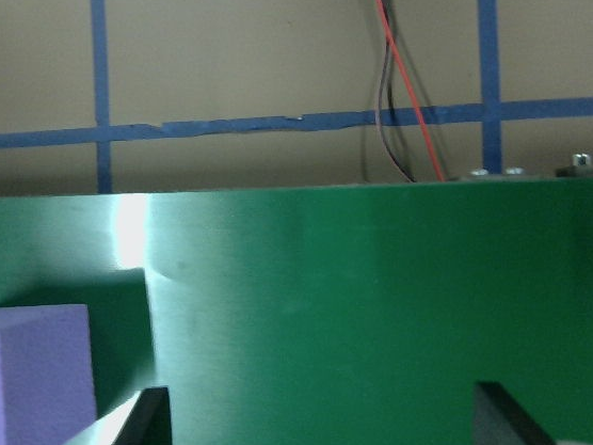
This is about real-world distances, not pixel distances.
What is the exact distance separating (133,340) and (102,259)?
0.043m

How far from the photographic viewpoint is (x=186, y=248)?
0.775 ft

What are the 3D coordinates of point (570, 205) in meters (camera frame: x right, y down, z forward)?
(0.112, -0.007, 0.205)

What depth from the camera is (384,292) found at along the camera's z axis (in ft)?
0.726

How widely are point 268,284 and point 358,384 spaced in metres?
0.061

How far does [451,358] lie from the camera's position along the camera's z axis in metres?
0.218

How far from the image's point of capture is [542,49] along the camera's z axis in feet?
0.886

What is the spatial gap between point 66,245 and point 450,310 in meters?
0.188

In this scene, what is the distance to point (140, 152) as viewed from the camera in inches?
12.39

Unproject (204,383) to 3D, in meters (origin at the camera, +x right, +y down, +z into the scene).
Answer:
(-0.045, 0.078, 0.238)

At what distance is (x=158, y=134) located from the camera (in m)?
0.312

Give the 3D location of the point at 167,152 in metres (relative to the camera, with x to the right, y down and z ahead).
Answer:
(-0.082, -0.045, 0.311)

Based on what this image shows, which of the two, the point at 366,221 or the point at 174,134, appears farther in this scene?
the point at 174,134

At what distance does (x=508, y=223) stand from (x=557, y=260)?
0.081ft

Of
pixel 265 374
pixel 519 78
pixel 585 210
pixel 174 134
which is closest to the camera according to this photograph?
pixel 585 210

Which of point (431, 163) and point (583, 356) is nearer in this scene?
point (583, 356)

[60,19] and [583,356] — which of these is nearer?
[583,356]

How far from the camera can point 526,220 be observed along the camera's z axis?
0.683 feet

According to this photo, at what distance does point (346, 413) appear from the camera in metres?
0.226

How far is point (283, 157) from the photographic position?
299 mm

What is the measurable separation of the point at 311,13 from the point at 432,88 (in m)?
0.083

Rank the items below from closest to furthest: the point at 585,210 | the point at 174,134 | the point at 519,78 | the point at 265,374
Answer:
the point at 585,210
the point at 265,374
the point at 519,78
the point at 174,134

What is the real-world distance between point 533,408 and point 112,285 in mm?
201
